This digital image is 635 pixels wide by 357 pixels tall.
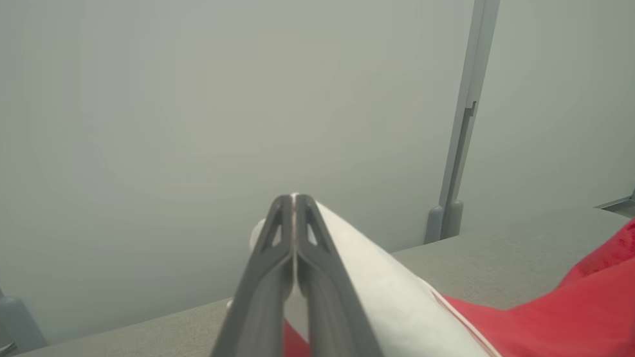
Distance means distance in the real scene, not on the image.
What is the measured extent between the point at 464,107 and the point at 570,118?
0.39 metres

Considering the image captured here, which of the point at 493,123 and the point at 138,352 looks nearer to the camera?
the point at 138,352

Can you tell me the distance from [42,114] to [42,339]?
45.0cm

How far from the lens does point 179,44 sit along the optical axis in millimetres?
473

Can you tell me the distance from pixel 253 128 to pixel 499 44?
1.847ft

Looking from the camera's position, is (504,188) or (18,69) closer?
(18,69)

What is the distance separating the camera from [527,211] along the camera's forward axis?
988mm

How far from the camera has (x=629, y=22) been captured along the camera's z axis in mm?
822

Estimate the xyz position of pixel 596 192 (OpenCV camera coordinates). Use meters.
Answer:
(0.953, 0.048, 1.099)

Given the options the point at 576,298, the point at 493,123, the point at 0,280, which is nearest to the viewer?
the point at 576,298

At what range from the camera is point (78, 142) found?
0.47m

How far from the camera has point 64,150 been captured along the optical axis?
0.47 meters

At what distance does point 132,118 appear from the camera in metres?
0.49

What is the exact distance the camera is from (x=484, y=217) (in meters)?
0.92

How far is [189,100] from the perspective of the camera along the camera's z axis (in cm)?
50.9

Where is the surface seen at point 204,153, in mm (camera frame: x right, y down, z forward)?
(-202, -45, 551)

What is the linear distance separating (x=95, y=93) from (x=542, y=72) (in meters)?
0.94

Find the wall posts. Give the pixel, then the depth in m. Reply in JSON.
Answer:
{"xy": [469, 84], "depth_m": 0.714}
